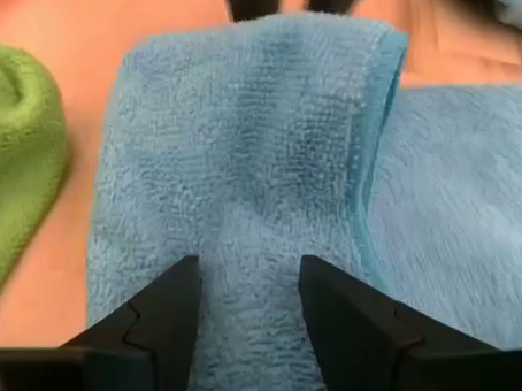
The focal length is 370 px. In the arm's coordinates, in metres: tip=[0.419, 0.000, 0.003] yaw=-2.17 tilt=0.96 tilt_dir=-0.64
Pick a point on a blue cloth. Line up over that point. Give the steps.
Blue cloth: at (235, 204)
Going straight down, the gripper lands at: (256, 269)
Error right in the picture ≈ -0.007 m
Error up in the picture ≈ 0.019 m
Picture right, in the arm's axes = (cos(yaw), sin(yaw)) = (cos(-2.17), sin(-2.17)) = (-0.564, -0.826)
Picture up, in the arm's axes = (-sin(yaw), cos(yaw)) = (0.826, -0.564)
Move = error right × picture right + error up × picture up = -0.007 × (-0.564, -0.826) + 0.019 × (0.826, -0.564) = (0.020, -0.005) m
Goal = tip + move = (0.419, 0.000) + (0.020, -0.005) = (0.439, -0.005) m
Distance to move = √(0.020² + (-0.005)²) = 0.021 m
Already lined up (within 0.02 m)? 0.021 ≥ 0.02, so no
